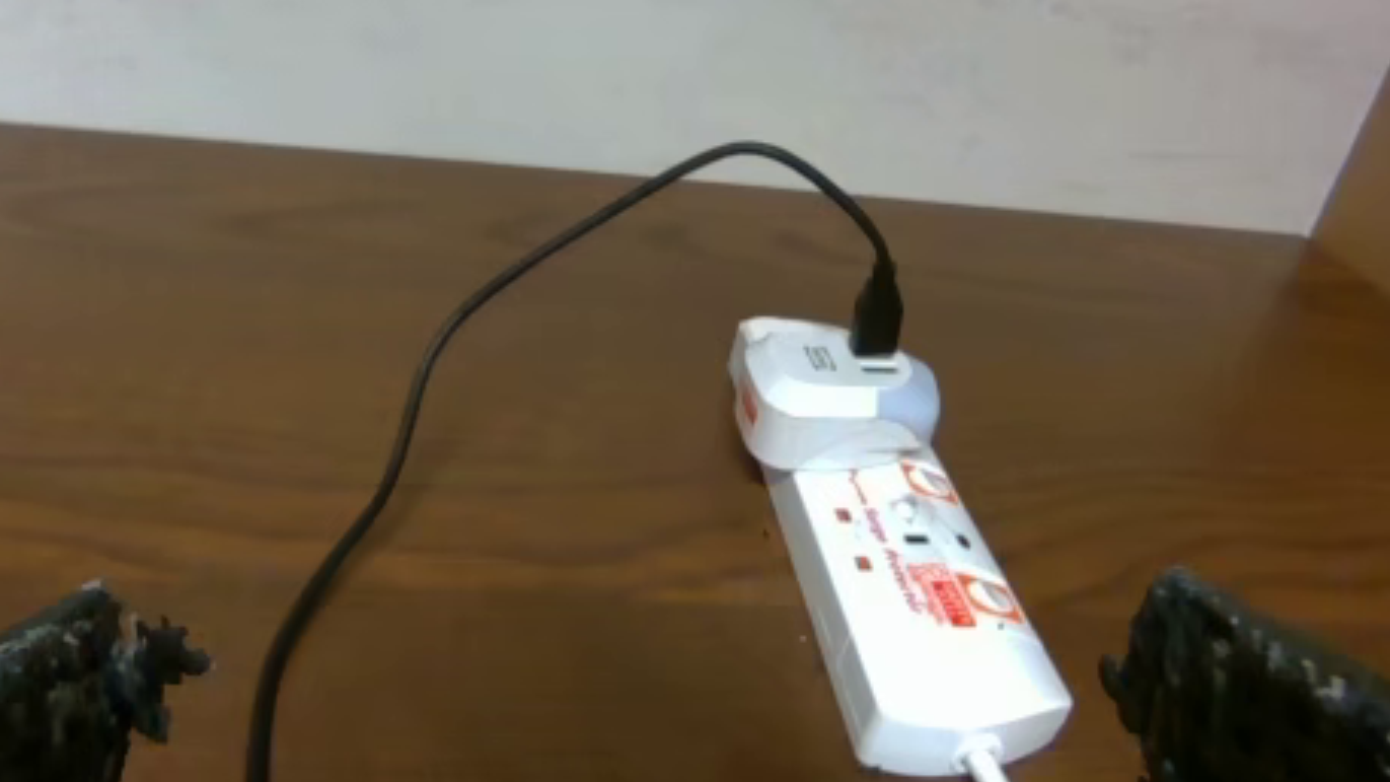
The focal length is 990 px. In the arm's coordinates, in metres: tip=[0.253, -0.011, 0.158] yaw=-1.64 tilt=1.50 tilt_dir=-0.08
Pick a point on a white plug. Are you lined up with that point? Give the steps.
White plug: at (816, 387)
Going straight down, the gripper lands: below the picture
Error right in the picture ~ 0.082 m
Error up in the picture ~ 0.227 m
Picture right, in the arm's axes = (cos(yaw), sin(yaw)) = (cos(-1.64), sin(-1.64)) = (-0.069, -0.998)
Picture up, in the arm's axes = (-sin(yaw), cos(yaw)) = (0.998, -0.069)
Move = error right * picture right + error up * picture up = 0.082 * (-0.069, -0.998) + 0.227 * (0.998, -0.069) = (0.221, -0.097) m
Goal = tip + move = (0.253, -0.011) + (0.221, -0.097) = (0.474, -0.108) m
Length of the move = sqrt(0.221**2 + (-0.097)**2) = 0.241 m
Lined up (within 0.02 m)? 0.241 >= 0.02, so no
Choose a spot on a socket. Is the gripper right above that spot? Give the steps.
Socket: at (923, 597)
Going straight down, the gripper lands: below the picture
Error right in the picture ~ 0.110 m
Error up in the picture ~ 0.159 m
Picture right, in the arm's axes = (cos(yaw), sin(yaw)) = (cos(-1.64), sin(-1.64)) = (-0.069, -0.998)
Picture up, in the arm's axes = (-sin(yaw), cos(yaw)) = (0.998, -0.069)
Move = error right * picture right + error up * picture up = 0.110 * (-0.069, -0.998) + 0.159 * (0.998, -0.069) = (0.151, -0.121) m
Goal = tip + move = (0.253, -0.011) + (0.151, -0.121) = (0.404, -0.132) m
Length of the move = sqrt(0.151**2 + (-0.121)**2) = 0.193 m
Lined up (within 0.02 m)? 0.193 >= 0.02, so no
